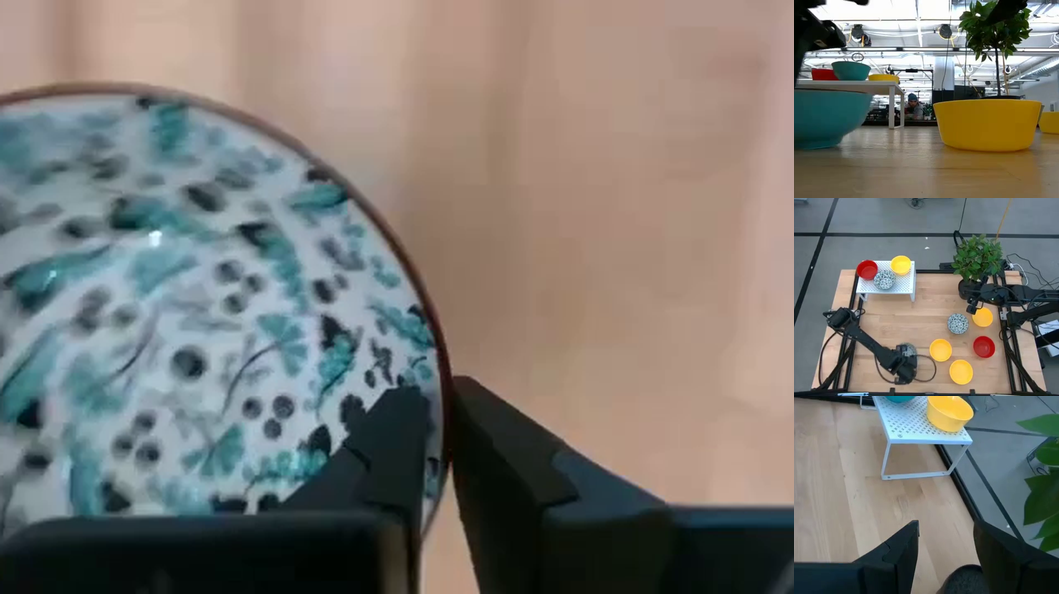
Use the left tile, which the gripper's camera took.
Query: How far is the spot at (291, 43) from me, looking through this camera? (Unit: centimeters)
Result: That's 13.6 centimeters.
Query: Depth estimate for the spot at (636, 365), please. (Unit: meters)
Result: Somewhere near 0.151 meters.
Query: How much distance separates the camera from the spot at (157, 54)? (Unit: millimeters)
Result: I'd estimate 135 millimeters.
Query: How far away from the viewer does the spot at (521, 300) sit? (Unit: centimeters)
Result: It's about 14.8 centimeters away.
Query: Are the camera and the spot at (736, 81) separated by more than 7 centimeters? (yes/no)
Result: yes
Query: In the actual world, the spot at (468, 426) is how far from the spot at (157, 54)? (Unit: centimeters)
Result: Close to 12.1 centimeters.
